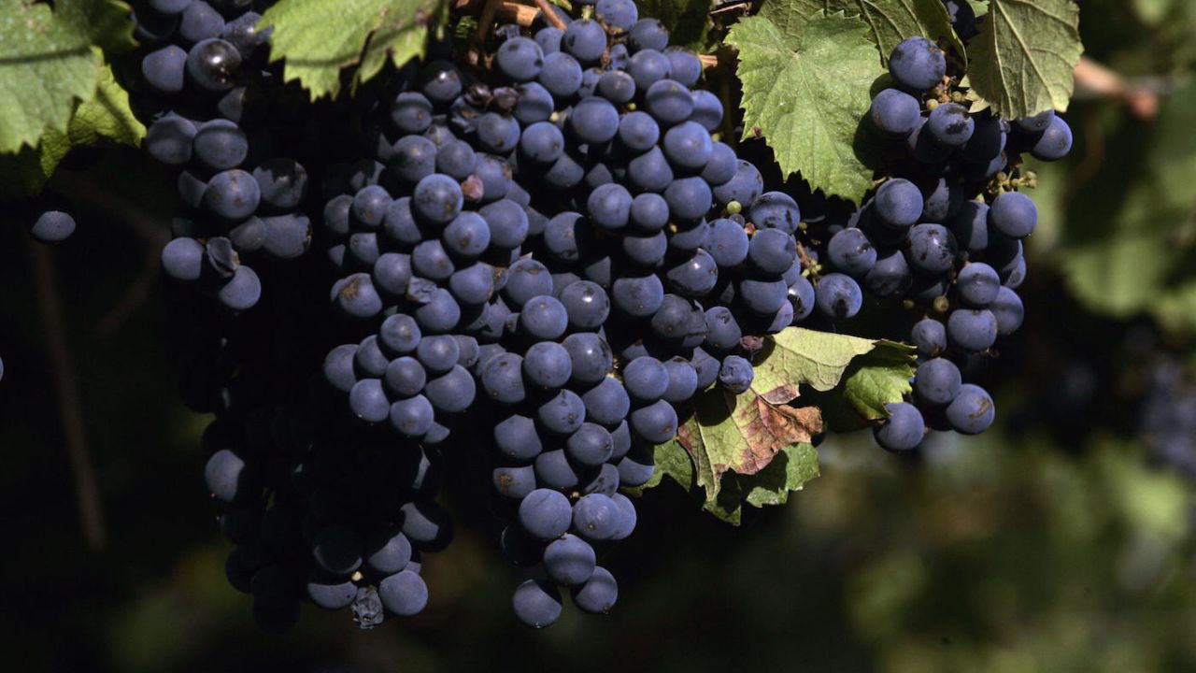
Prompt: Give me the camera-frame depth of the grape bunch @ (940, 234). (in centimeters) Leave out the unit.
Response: 43.6

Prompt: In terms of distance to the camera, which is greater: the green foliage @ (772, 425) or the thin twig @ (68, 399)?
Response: thin twig

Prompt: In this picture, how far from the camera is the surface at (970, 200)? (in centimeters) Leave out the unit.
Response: 44.7

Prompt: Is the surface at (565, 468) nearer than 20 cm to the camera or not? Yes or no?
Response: no

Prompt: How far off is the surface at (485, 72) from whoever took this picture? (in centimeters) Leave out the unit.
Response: 40.2

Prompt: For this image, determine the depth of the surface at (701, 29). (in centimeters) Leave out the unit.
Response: 43.6

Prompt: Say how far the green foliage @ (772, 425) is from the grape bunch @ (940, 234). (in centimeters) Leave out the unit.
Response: 6.8

